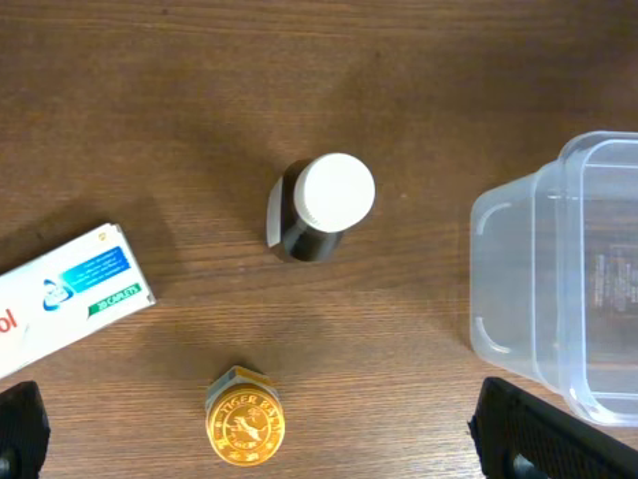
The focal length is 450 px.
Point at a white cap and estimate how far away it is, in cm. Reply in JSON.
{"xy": [334, 192], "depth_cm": 17.7}
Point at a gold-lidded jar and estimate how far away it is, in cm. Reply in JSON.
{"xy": [243, 404], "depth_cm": 22.5}
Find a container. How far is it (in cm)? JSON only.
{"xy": [546, 225], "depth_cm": 23.2}
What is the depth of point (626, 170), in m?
0.238
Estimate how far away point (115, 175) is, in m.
0.278
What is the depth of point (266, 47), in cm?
29.5
